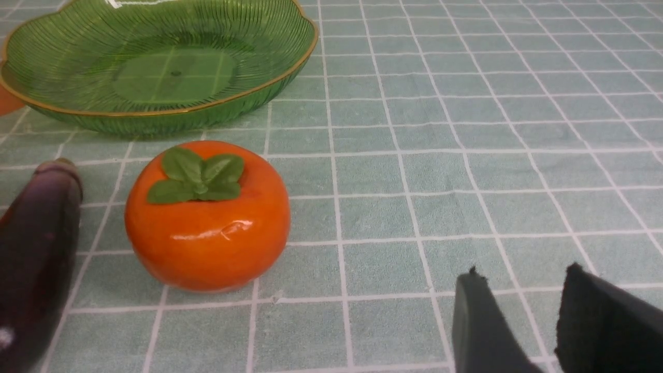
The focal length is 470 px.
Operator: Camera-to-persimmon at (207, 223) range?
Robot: ~0.217 metres
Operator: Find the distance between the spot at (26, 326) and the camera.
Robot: ~0.208 metres
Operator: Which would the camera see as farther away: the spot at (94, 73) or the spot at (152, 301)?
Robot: the spot at (94, 73)
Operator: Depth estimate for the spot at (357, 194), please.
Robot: ~0.316 metres
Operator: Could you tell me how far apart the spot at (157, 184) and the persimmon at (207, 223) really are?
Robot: ~0.036 metres
